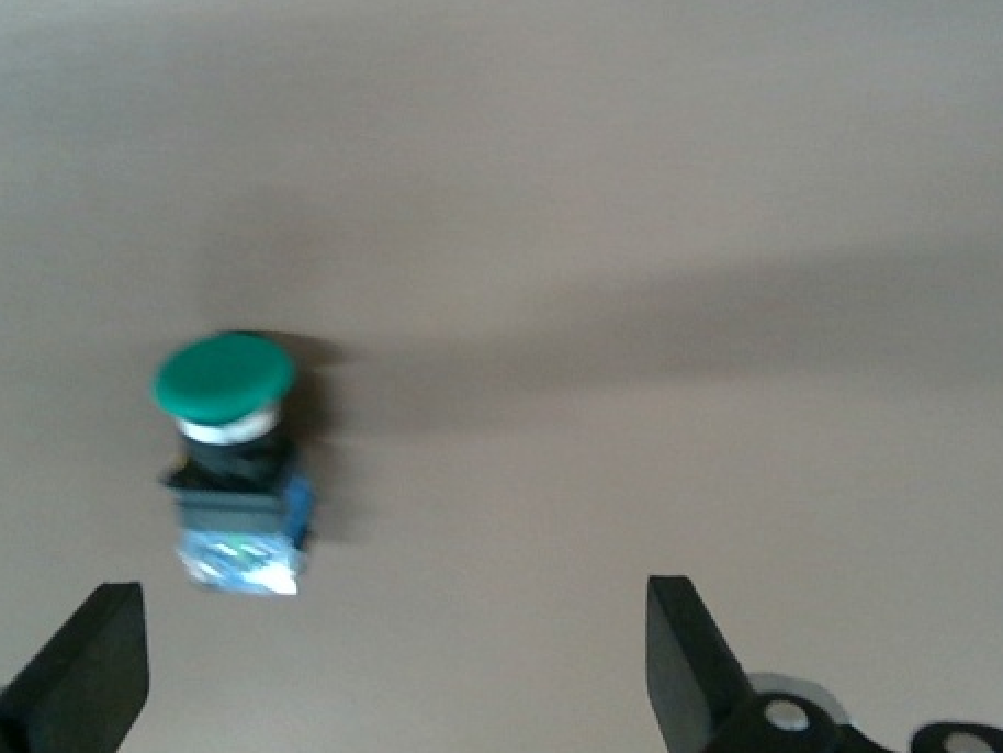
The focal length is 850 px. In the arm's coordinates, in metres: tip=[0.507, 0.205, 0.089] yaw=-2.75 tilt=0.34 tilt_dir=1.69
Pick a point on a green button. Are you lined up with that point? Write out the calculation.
Green button: at (233, 468)
Where the gripper would land: (451, 348)
Gap right in the image ≈ -0.062 m
Gap up in the image ≈ -0.026 m
Image right, in the arm's axes = (cos(yaw), sin(yaw)) = (cos(-2.75), sin(-2.75)) = (-0.924, -0.382)
Image up, in the arm's axes = (-sin(yaw), cos(yaw)) = (0.382, -0.924)
Move = gap right · image right + gap up · image up = -0.062 · (-0.924, -0.382) + (-0.026) · (0.382, -0.924) = (0.047, 0.048) m
Goal = tip + move = (0.507, 0.205) + (0.047, 0.048) = (0.554, 0.253) m
Length of the move = √(0.047² + 0.048²) = 0.067 m
Lined up (within 0.02 m)? 0.067 ≥ 0.02, so no
